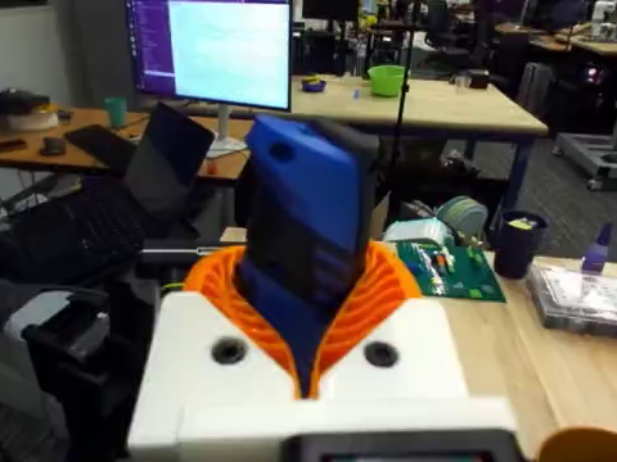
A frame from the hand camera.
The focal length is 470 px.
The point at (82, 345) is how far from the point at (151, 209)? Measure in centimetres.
About 65.9 centimetres, straight-line.
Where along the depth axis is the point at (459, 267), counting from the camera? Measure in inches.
It's about 34.1 inches away.
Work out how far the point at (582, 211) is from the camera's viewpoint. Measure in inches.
Somewhere near 146.0 inches.
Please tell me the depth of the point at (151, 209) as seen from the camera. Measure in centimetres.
It's roughly 98.0 centimetres from the lens.
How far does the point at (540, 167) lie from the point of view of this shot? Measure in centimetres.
Maybe 461.4 centimetres.
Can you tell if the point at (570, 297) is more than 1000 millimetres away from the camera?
nope
